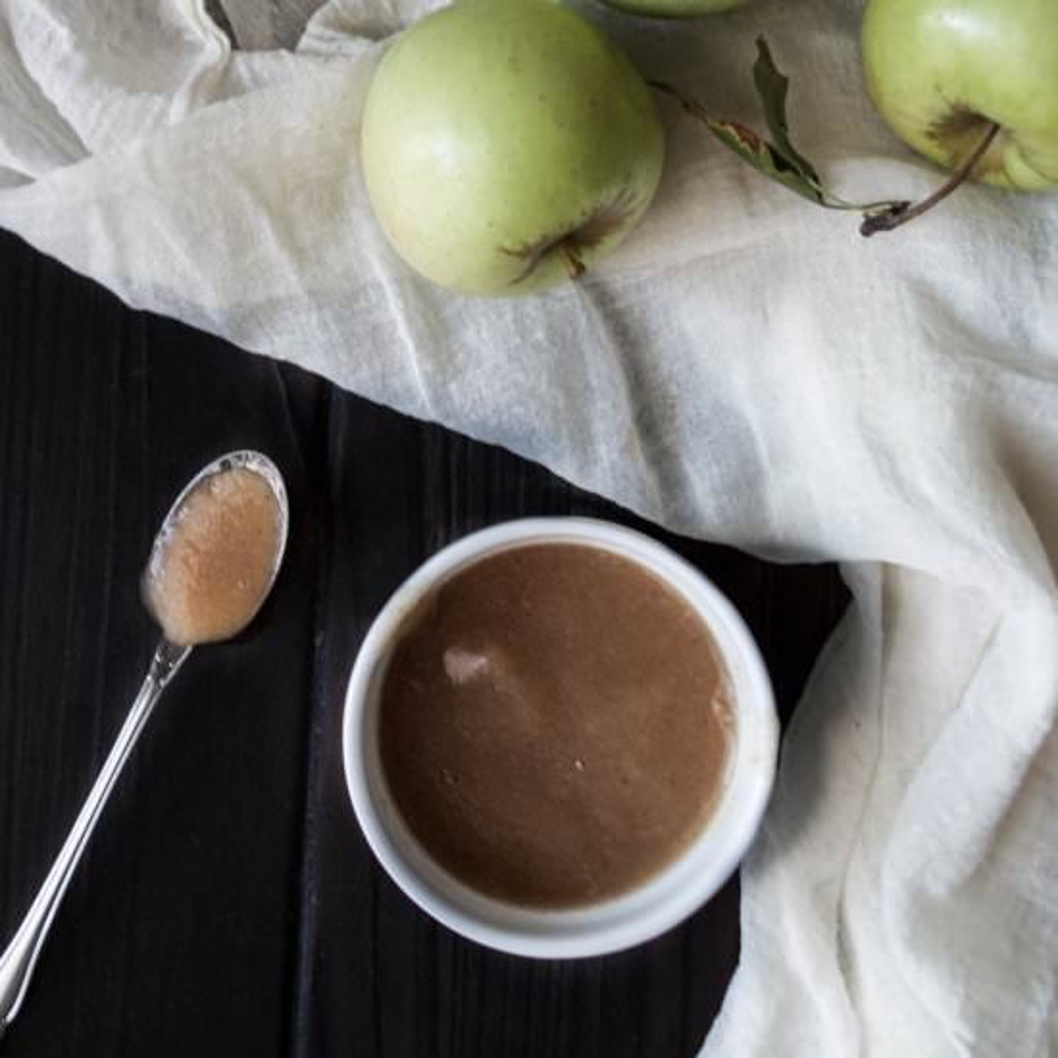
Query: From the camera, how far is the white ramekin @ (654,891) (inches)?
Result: 18.1 in
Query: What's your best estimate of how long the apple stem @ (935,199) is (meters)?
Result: 0.036 m
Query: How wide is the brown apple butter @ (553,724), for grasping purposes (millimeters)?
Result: 77 mm
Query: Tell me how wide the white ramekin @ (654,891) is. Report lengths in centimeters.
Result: 9.5 cm
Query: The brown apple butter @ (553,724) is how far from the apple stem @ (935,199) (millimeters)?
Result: 139 mm
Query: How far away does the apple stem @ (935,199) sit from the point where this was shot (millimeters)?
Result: 434 mm
